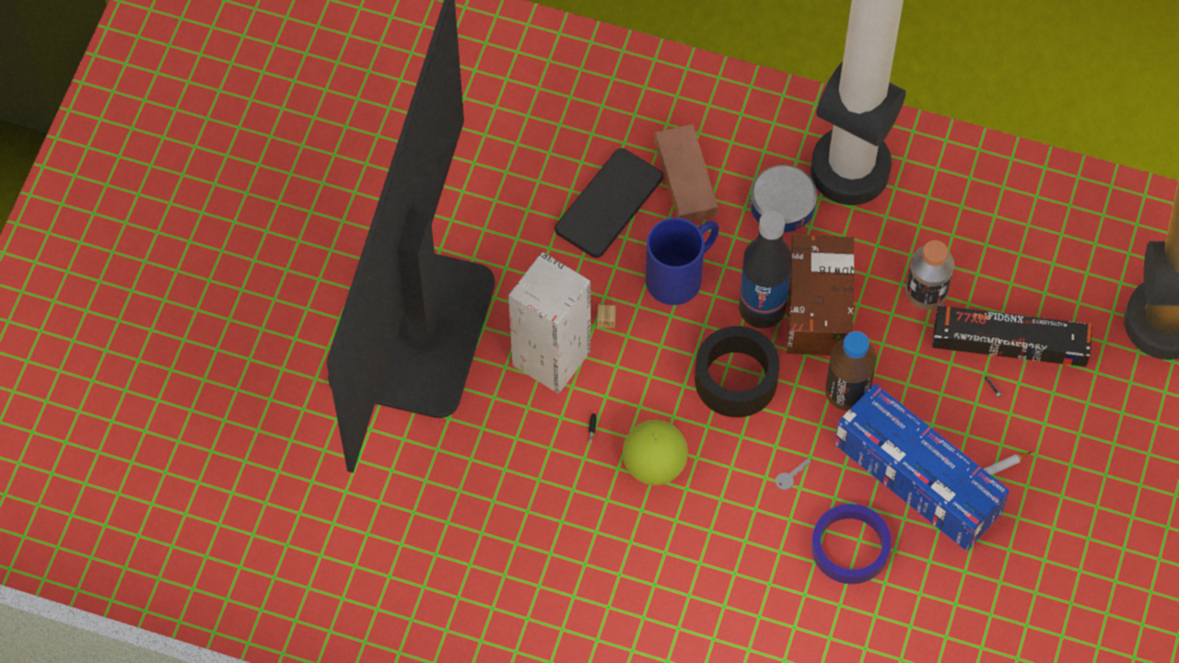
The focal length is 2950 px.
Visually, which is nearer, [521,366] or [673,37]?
[521,366]

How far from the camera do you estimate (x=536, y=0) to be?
15.826 ft

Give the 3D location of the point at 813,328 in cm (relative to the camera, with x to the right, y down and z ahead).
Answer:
(27.9, -0.4, 367.0)

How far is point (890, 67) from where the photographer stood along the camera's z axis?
357.8 cm

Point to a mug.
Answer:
(677, 259)

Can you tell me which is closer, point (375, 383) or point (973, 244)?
point (375, 383)

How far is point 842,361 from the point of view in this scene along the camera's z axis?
11.814ft

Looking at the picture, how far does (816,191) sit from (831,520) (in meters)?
0.449

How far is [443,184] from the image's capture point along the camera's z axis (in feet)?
12.142

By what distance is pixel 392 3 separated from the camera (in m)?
3.957

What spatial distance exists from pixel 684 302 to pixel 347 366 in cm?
57.6

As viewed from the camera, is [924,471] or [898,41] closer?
[924,471]

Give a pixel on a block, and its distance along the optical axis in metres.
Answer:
[686,173], 3.813 metres

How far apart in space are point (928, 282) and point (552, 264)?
0.487 m

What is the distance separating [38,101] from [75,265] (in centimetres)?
90.4

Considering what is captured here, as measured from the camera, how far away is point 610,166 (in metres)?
3.838

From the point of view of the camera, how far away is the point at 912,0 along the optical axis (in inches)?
189.89

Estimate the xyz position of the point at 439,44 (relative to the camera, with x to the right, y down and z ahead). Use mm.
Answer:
(-175, -336, 3459)

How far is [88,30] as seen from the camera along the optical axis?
4.706 metres
